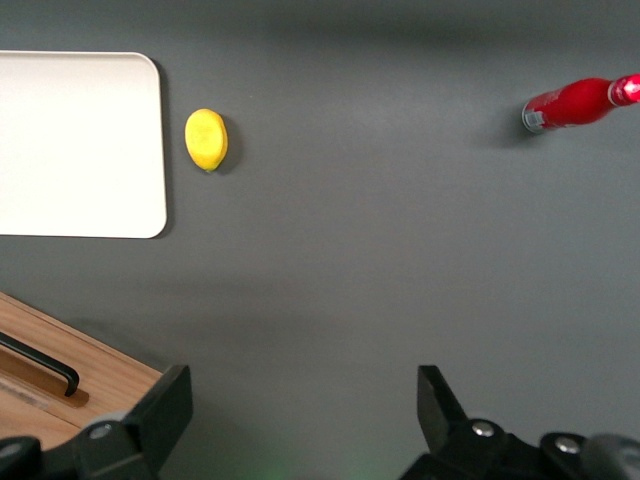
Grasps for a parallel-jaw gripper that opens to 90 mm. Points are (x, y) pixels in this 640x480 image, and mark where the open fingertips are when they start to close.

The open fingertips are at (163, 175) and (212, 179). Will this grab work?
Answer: No

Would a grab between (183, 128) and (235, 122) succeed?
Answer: Yes

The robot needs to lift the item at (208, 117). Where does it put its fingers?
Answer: [[183, 139], [238, 136]]

